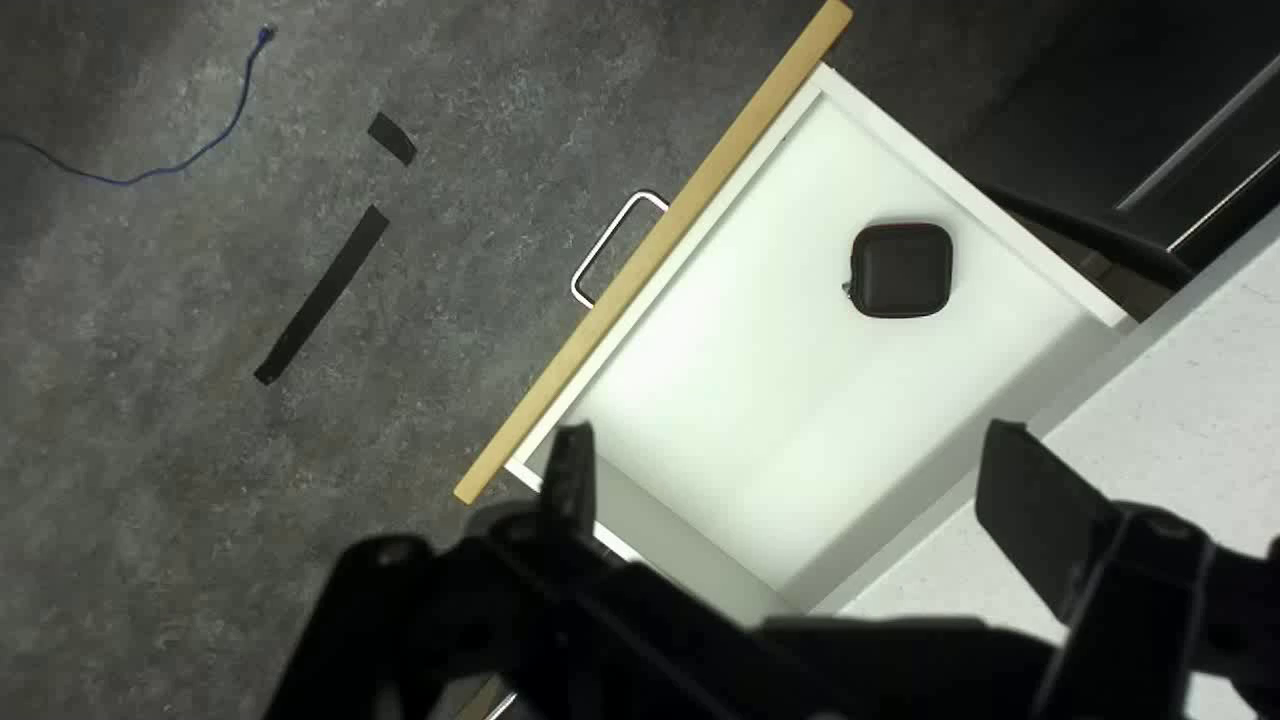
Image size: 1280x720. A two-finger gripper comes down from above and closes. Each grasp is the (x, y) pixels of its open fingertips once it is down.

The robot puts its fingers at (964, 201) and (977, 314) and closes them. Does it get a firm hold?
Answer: No

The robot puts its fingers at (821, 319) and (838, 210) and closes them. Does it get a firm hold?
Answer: No

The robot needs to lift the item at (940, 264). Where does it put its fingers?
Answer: [[840, 271], [960, 268]]

